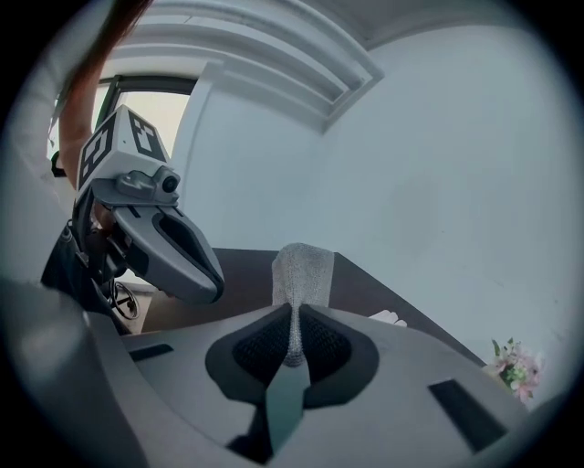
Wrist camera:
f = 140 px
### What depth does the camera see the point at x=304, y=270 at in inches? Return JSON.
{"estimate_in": 4.9}

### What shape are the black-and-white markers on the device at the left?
Square

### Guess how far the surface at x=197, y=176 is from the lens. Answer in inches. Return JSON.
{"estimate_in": 31.5}

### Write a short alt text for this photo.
A wrist camera's view of a gripper pinching a grey piece of material above a dark table, with a second gripper to the left.

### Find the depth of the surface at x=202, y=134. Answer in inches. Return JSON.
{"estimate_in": 28.0}

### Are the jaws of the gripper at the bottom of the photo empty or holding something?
Holding something

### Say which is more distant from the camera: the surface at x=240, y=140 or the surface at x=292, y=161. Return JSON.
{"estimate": "surface at x=292, y=161"}

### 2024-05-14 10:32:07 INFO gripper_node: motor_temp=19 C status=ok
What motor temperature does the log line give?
The log line gives a motor temperature of 19 C.

